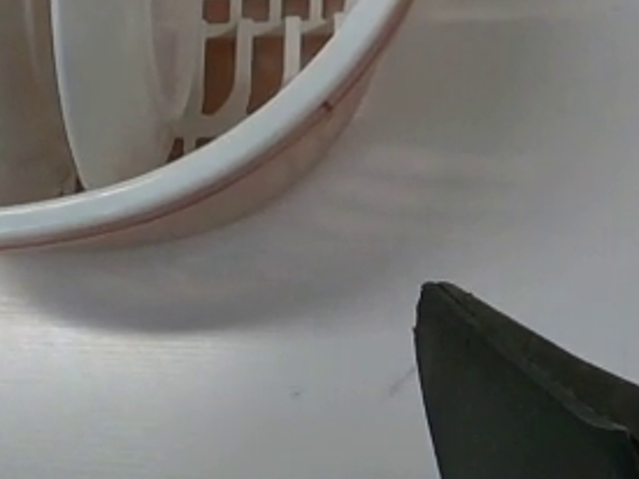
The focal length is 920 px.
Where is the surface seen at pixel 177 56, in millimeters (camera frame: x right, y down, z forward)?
(-59, -76, 371)

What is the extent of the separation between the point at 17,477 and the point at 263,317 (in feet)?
0.50

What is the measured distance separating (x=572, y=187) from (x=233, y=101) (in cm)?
17.3

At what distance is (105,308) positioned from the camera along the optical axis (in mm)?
476

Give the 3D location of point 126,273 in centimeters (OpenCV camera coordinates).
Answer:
(-10.3, 1.8, 47.8)

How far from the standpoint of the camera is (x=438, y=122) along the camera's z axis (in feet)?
1.58

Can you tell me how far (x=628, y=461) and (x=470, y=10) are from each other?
1.424ft

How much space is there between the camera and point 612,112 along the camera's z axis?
1.560ft

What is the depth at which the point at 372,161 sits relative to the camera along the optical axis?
48.0 cm

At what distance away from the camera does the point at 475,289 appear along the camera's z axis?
464 millimetres

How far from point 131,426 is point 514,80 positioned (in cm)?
26.4

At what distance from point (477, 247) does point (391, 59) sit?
109mm

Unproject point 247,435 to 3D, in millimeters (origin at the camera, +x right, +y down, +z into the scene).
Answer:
(-37, 97, 458)

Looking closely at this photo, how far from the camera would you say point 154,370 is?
468 millimetres

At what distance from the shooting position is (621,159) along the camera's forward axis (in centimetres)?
47.1

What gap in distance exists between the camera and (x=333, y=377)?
18.15 inches

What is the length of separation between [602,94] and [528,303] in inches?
4.44

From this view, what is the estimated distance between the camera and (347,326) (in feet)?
1.53
